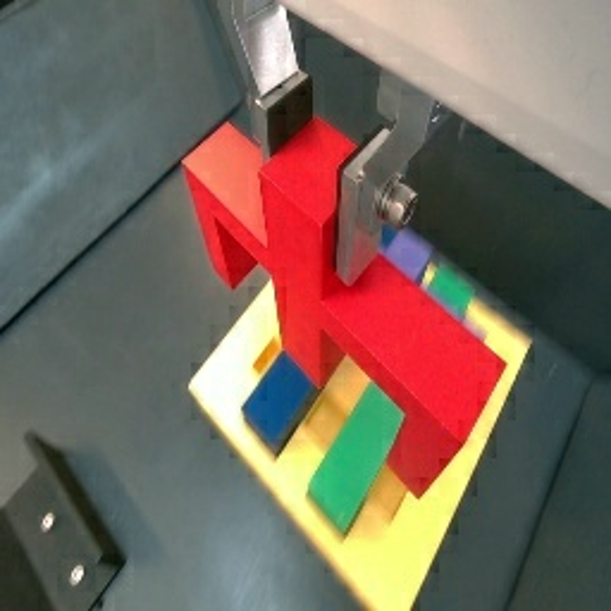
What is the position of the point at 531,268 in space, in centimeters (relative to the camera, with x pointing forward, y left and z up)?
(38.1, -24.0, 2.8)

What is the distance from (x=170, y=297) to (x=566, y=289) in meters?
0.428

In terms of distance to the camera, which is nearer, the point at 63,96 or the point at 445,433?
the point at 445,433

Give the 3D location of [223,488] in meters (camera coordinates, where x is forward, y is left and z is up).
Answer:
(0.362, 0.074, -0.134)

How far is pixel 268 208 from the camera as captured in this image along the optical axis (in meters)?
0.148

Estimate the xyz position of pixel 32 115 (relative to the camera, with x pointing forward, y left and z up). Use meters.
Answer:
(0.443, 0.320, 0.171)

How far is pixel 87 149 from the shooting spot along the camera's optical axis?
47.4 centimetres

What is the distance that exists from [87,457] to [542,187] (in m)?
0.478

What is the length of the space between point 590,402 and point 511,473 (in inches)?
4.01

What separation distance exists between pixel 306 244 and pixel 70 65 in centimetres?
48.1

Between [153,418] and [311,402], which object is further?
[153,418]

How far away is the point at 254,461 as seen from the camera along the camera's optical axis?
0.316m

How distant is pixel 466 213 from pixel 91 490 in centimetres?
44.3

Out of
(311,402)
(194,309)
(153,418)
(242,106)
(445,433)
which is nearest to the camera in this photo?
(445,433)

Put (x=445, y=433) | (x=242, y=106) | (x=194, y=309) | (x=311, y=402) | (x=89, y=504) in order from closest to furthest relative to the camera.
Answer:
(x=445, y=433), (x=311, y=402), (x=89, y=504), (x=194, y=309), (x=242, y=106)

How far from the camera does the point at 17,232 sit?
1.439 feet

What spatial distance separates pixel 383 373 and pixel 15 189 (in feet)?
1.595

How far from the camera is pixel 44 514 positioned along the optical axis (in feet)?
1.146

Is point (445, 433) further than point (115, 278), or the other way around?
point (115, 278)

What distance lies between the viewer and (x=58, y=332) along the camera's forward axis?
1.424 ft

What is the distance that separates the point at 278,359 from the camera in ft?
1.062

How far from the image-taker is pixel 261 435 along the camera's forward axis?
30.4 cm

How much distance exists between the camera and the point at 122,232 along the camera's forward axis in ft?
1.607
